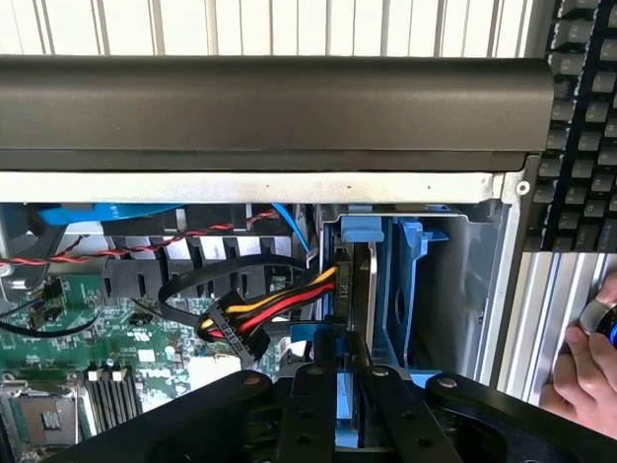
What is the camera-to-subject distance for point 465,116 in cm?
12.9

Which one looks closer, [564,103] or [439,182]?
[439,182]

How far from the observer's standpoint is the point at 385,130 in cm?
13.0

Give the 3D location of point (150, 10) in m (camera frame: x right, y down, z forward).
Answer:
(-0.112, -0.157, 0.274)

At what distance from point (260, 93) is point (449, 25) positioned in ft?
0.718

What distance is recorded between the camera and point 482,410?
8.7 cm

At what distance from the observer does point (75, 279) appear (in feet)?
1.027

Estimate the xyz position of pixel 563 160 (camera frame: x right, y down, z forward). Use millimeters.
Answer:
(180, -50, 271)

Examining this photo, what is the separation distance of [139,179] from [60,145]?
0.027 m

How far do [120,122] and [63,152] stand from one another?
0.024m

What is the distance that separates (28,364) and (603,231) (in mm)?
486

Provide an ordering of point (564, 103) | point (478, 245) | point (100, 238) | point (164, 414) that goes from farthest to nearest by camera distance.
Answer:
point (564, 103), point (100, 238), point (478, 245), point (164, 414)

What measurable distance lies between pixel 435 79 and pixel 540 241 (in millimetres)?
222

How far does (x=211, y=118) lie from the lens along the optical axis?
0.419 feet

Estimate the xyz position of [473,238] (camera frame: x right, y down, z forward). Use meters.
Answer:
(0.078, 0.003, 0.181)

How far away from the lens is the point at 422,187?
0.136 metres

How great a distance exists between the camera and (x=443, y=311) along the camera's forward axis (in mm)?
215

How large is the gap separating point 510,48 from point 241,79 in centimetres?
24.4

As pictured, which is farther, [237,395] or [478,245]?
[478,245]

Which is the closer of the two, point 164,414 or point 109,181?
point 164,414

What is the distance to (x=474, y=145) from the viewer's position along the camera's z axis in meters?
0.131

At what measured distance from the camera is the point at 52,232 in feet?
0.582

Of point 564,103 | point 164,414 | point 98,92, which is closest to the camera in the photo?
point 164,414
